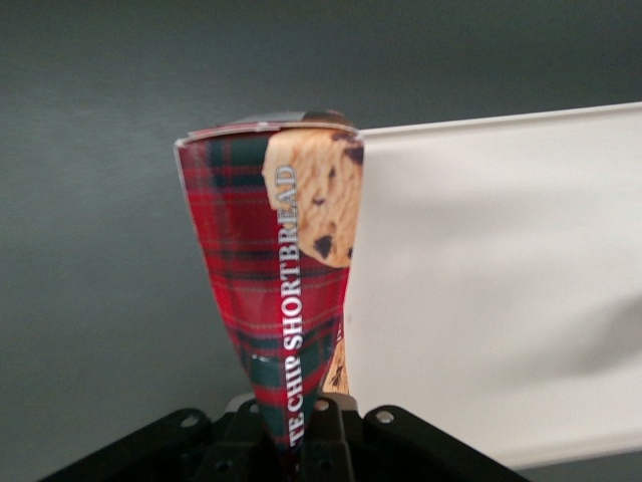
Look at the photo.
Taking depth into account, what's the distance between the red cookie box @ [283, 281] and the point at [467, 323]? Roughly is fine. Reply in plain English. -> The estimated distance from the point at [467, 323] to the red cookie box @ [283, 281] is 24 cm.
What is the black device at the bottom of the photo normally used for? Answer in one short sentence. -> It is used for grasping and holding objects.
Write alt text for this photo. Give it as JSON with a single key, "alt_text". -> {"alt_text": "A red and green tartan shortbread package between black gripper fingers, with a white panel-like object to the right and a dark grey background."}
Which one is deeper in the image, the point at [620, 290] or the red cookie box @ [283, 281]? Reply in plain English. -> Depth comparison of the red cookie box @ [283, 281] and the point at [620, 290]: the farther is the point at [620, 290].
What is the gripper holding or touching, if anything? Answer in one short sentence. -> It is holding a tartan shortbread package with a picture of a cookie on it.
